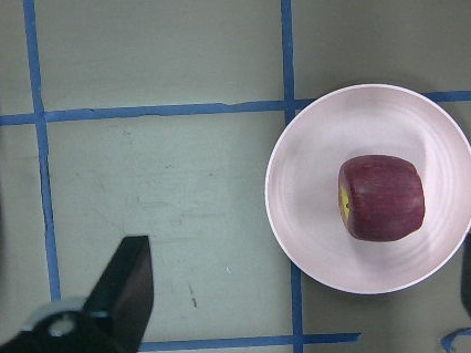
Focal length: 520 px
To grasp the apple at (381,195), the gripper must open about 73 mm.
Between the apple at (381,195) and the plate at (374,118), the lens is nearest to the apple.
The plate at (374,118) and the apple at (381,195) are 93 mm apart.
